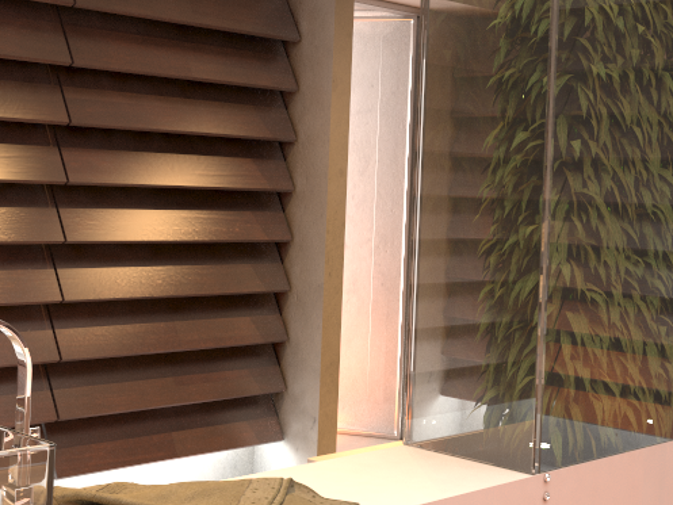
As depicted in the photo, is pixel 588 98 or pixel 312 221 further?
pixel 312 221

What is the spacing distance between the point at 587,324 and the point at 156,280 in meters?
2.02

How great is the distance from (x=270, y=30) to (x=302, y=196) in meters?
0.63

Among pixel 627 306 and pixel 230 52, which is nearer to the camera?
pixel 627 306

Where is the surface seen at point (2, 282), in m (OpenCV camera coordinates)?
(-1.03, 0.09, 3.76)

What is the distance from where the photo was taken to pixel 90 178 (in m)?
3.92

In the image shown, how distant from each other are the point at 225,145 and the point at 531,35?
7.14 ft

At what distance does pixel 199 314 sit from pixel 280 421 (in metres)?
0.58

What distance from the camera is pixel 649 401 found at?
8.85 ft

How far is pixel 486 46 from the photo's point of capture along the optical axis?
246 cm

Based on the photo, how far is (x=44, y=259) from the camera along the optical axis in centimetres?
390

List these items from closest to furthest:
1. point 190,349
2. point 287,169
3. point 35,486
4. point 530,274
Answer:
1. point 35,486
2. point 530,274
3. point 190,349
4. point 287,169

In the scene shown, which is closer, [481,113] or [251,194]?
[481,113]

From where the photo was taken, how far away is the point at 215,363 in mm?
4425

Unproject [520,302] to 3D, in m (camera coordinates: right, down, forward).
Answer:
(0.37, 0.10, 2.41)

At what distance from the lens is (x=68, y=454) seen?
398cm

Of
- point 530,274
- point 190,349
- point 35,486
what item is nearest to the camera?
point 35,486

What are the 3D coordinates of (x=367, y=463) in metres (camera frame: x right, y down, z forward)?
(0.06, 0.43, 2.46)

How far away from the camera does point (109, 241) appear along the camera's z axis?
3.99 metres

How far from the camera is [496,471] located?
2.43 metres

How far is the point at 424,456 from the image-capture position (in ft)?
8.34

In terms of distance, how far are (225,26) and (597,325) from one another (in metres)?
2.19

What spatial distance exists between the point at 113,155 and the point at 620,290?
2027 millimetres
